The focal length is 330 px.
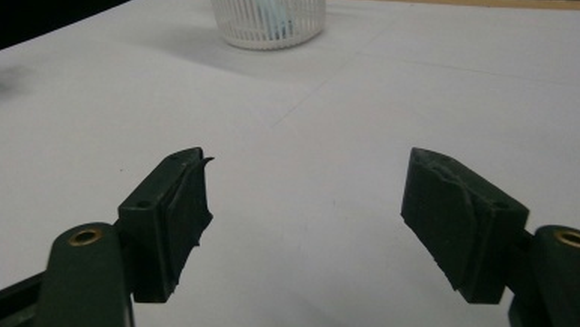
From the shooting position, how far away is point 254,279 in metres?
0.153

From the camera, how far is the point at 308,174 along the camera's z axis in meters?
0.200

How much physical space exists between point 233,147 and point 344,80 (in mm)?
116

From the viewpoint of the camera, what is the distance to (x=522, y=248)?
0.234 ft

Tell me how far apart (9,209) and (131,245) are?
0.203 m

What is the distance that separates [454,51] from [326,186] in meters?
0.195

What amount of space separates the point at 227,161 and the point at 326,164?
0.066 meters

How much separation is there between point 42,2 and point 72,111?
451 mm

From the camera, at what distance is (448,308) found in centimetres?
13.5

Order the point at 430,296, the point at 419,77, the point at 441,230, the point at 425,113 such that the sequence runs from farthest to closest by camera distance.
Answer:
the point at 419,77 > the point at 425,113 > the point at 430,296 > the point at 441,230

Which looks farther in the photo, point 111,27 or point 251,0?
point 111,27

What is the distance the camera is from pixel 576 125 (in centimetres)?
20.2

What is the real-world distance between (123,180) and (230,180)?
0.076m

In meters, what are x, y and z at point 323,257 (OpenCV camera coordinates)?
(0.016, 0.045, 0.158)

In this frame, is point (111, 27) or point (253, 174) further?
point (111, 27)

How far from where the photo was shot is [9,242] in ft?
0.609

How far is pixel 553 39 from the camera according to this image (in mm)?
283

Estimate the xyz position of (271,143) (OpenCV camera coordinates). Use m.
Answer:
(-0.013, -0.014, 0.227)

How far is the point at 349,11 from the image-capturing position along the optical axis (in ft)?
1.338

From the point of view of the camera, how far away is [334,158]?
8.22 inches

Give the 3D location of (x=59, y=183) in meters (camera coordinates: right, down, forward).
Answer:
(-0.161, 0.014, 0.220)

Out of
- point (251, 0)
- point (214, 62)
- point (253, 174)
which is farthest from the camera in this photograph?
point (214, 62)

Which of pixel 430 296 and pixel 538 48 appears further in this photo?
pixel 538 48
